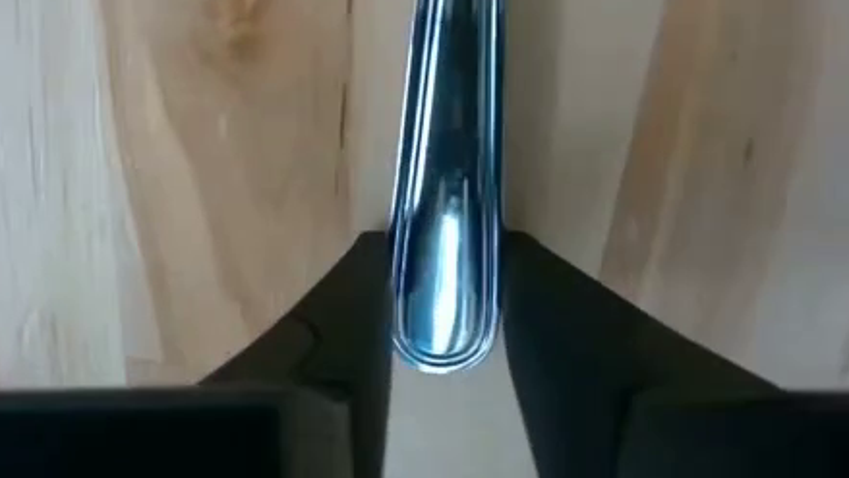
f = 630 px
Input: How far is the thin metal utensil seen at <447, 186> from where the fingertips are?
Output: 1.9 cm
